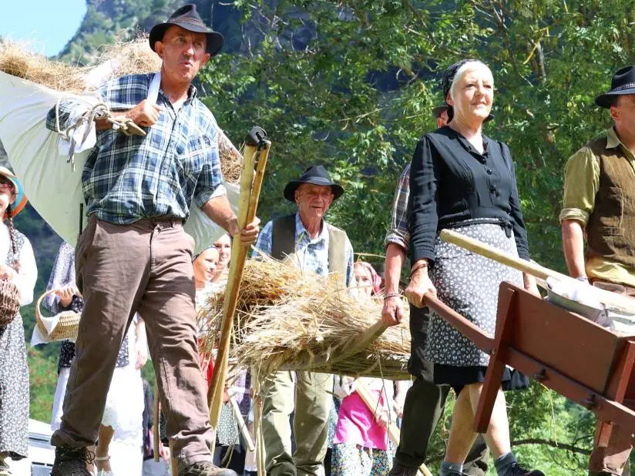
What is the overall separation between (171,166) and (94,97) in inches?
20.1

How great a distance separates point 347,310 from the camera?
37.4ft

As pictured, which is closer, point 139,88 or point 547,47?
point 139,88

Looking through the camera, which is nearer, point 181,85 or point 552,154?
point 181,85

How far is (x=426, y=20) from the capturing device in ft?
88.8

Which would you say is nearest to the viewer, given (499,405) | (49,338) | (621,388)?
(621,388)

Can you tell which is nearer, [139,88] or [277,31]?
[139,88]

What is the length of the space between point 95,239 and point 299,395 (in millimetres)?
3951

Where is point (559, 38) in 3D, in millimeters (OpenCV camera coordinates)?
(2892, -2377, 25287)

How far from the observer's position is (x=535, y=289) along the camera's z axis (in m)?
10.2

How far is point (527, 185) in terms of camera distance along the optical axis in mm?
24042

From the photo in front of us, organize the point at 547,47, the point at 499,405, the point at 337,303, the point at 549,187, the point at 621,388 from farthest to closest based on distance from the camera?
the point at 547,47 → the point at 549,187 → the point at 337,303 → the point at 499,405 → the point at 621,388

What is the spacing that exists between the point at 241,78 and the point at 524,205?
6.51 metres

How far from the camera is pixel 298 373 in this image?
44.7ft

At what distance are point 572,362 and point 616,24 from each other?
51.3 ft

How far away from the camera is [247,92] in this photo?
2500 inches

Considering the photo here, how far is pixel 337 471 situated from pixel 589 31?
8684 mm

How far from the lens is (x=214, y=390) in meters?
10.9

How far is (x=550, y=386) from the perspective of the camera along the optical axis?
839 cm

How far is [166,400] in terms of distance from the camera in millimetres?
9715

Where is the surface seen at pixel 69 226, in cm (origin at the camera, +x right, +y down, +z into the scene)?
(-125, -6, 1070)

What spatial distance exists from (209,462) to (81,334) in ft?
2.87

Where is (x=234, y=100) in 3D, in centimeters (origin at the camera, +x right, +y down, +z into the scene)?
(-120, -200, 3088)
